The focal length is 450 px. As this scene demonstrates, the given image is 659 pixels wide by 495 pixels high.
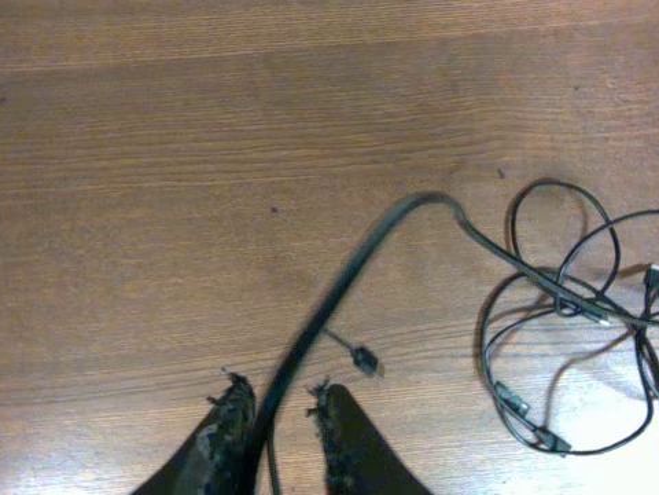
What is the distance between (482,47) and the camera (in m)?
0.378

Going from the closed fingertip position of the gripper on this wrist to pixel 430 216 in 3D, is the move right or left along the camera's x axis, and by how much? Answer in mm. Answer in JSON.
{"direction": "right", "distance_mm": 90}

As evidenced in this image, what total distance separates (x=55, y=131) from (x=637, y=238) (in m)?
0.489

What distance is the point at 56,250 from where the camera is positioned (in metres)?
0.343

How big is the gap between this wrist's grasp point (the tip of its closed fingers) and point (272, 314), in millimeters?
269

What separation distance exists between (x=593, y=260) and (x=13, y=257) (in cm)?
47.7

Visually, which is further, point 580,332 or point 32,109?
point 580,332

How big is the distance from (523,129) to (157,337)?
0.346 meters

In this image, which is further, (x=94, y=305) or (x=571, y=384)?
(x=571, y=384)

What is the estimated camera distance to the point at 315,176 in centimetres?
36.4

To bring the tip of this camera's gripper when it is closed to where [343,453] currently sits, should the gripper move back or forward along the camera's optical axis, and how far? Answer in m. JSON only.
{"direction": "back", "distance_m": 0.019}

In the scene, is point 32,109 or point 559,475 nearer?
point 32,109

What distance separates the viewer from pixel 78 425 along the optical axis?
13.57 inches

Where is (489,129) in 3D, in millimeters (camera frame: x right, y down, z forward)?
(131, -97, 378)

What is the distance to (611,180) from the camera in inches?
15.29

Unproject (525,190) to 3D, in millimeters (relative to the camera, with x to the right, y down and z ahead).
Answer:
(161, -47, 381)

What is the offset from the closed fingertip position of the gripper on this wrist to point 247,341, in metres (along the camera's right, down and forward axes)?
(-0.059, 0.042, 0.263)

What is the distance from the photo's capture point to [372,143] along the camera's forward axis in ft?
1.208

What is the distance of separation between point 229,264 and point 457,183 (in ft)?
0.650

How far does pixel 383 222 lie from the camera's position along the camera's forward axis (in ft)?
1.211

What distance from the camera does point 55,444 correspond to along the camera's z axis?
0.343 meters

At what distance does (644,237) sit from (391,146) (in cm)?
22.7

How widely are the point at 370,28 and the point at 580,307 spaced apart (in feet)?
0.950

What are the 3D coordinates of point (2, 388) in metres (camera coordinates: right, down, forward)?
(-0.264, 0.114, 0.338)

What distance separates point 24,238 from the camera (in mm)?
340
